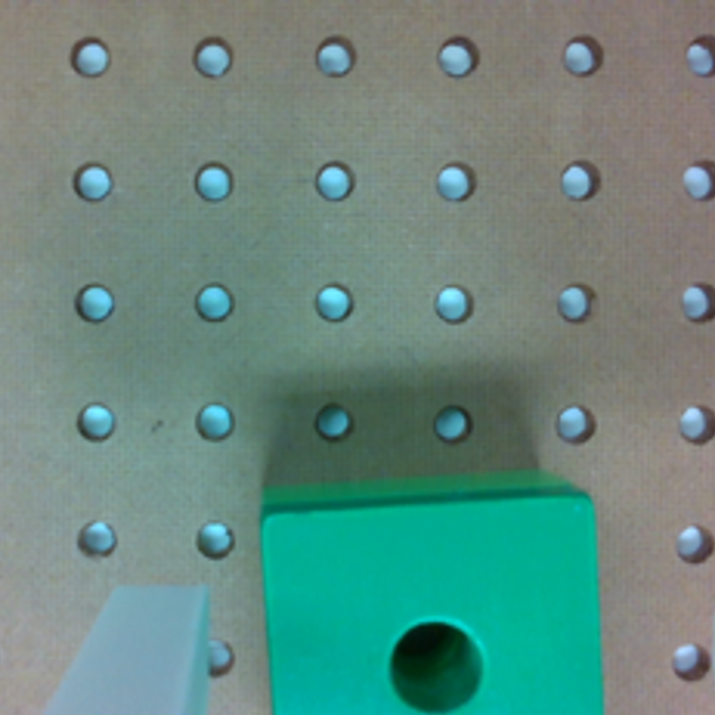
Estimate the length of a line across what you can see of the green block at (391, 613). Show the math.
Real size ≈ 6.0 cm
Endpoints: (266, 618), (600, 605)
Apparent size = √((600 - 266)² + (618 - 605)²) = 334 px
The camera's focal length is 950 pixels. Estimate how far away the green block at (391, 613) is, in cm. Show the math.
Depth = focal length × real size / apparent size = 950 × 6.0 / 334 = 17.1 cm
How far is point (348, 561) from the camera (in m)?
0.171
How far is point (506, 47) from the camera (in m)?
0.196
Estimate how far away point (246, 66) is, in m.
0.197
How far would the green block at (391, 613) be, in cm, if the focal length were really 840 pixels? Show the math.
Depth = focal length × real size / apparent size = 840 × 6.0 / 334 = 15.1 cm
